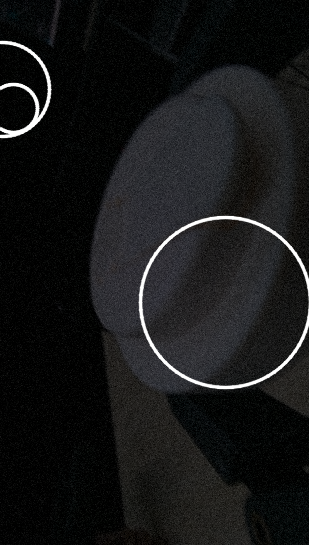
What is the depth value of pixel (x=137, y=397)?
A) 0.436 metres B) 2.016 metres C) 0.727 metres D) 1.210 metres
A
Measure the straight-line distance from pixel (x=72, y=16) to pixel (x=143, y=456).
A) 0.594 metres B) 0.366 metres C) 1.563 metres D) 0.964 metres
C
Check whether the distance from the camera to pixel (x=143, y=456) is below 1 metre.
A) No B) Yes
B
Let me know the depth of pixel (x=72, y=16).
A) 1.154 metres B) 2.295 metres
A
